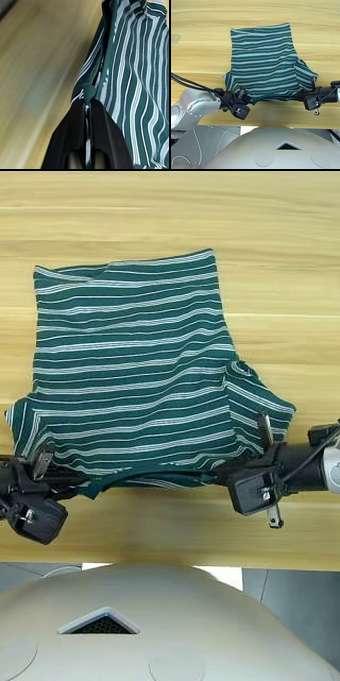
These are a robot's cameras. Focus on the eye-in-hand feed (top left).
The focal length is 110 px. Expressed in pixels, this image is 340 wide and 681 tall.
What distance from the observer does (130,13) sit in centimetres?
19.0

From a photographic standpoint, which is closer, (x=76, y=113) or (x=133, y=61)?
(x=76, y=113)

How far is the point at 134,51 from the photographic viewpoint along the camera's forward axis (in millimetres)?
181

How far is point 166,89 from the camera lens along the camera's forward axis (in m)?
0.198

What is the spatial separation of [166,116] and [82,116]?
0.611 feet

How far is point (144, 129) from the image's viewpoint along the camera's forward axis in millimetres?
150

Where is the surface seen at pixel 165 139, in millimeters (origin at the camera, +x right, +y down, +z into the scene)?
(128, 87, 159)

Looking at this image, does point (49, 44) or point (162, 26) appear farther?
point (162, 26)

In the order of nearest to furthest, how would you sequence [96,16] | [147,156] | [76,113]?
[76,113] → [147,156] → [96,16]

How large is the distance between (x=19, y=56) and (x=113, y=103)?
0.133 meters

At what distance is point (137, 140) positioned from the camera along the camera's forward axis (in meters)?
0.143

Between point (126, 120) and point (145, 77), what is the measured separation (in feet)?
0.275

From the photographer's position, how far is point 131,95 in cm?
15.5

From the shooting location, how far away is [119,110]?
145 mm

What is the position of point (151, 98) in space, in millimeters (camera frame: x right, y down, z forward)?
(107, 23, 167)

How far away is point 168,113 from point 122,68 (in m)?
0.123

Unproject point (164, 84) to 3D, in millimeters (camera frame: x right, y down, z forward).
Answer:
(150, 1, 197)

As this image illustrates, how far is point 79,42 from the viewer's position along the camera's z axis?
169 millimetres

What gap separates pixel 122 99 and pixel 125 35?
105 millimetres

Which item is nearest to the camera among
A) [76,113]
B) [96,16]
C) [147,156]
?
[76,113]

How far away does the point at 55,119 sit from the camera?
131 mm
